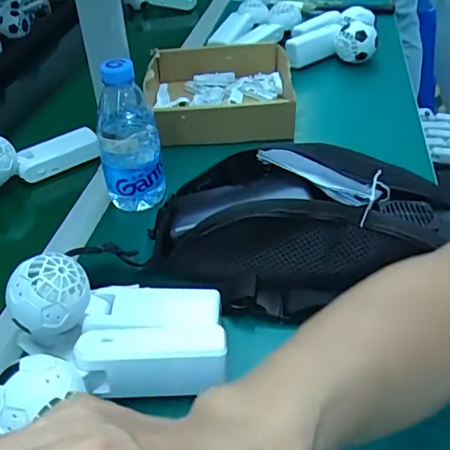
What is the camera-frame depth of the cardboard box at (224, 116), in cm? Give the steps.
Opposite edges: (145, 98), (294, 91)
Real size across the line of sight ≈ 21.1 cm
Apparent size = √((294 − 145)² + (98 − 91)²) = 149 px
Focal length ≈ 490 px
Distance = focal length × real size / apparent size = 490 × 21.1 / 149 = 69.4 cm
